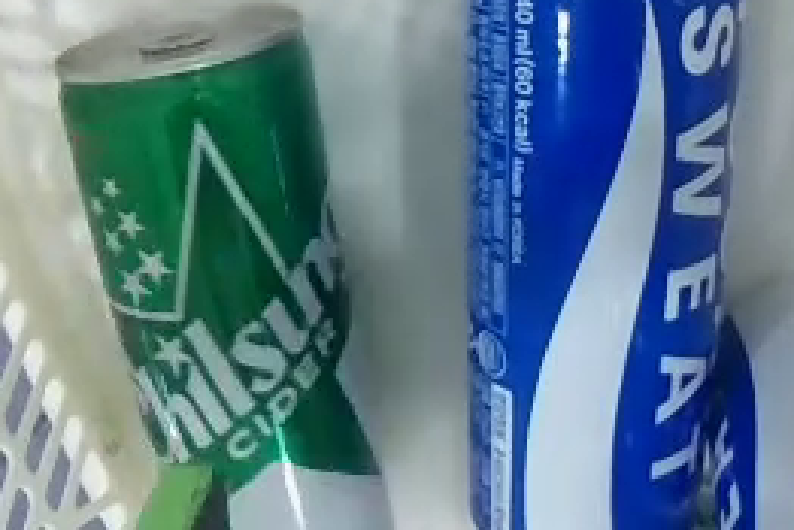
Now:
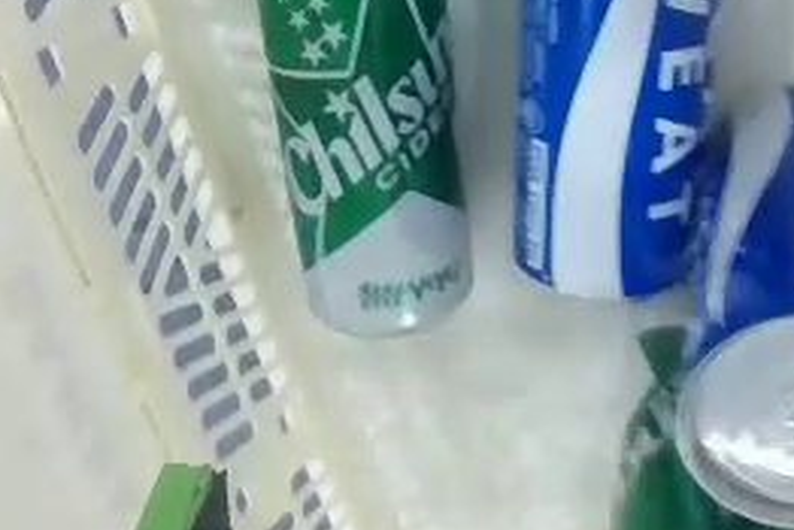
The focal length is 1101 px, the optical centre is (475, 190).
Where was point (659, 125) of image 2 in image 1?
[664, 365]
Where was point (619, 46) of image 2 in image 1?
[610, 268]
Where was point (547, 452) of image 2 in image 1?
out of view
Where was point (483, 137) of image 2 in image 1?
[418, 354]
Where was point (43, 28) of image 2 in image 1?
out of view
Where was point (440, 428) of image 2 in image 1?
out of view
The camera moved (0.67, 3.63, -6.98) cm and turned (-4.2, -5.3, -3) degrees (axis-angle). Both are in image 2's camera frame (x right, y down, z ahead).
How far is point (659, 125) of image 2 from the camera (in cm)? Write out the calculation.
Same point in image 1: (664, 365)
Lens distortion: small
With the camera's turn undone = (664, 365) rotated by (4.2, 5.3, 3) degrees = (761, 298)
Disparity in y = 298 - 125 = 173 px
Pixels from centre = 298 - 190 = 108 px
Depth = (focal length × move down - pixels from centre × move ahead) / disparity = (1101 × 3.63 - 108 × (-6.98)) / 173 = (3996.63 - (-753.84)) / 173 = 4750.47 / 173 = 27.5 cm
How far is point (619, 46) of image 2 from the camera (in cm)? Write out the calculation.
Same point in image 1: (610, 268)
Lens distortion: small
With the camera's turn undone = (610, 268) rotated by (4.2, 5.3, 3) degrees = (712, 197)
Disparity in y = 197 - 46 = 151 px
Pixels from centre = 197 - 190 = 7 px
Depth = (focal length × move down - pixels from centre × move ahead) / disparity = (1101 × 3.63 - 7 × (-6.98)) / 151 = (3996.63 - (-48.86)) / 151 = 4045.49 / 151 = 26.8 cm
